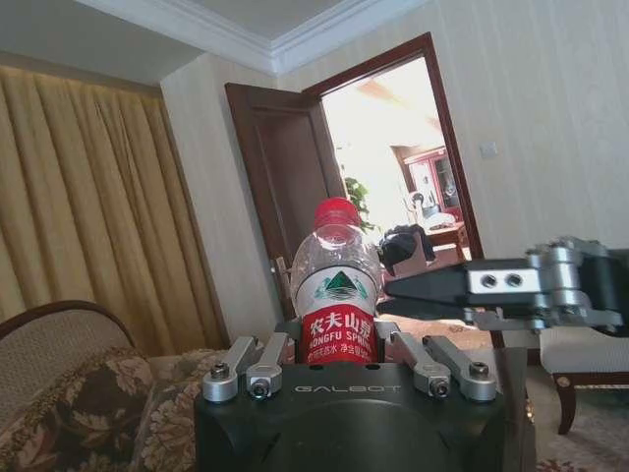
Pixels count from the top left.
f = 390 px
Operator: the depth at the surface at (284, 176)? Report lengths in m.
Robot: 2.344
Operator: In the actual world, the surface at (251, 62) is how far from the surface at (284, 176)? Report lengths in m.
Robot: 0.844
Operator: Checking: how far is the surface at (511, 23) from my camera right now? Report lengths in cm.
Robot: 204.6
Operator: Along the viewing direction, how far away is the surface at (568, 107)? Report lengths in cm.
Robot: 198.5
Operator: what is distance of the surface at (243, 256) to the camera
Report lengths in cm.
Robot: 230.5
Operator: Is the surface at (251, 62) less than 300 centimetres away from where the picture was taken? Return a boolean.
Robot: True
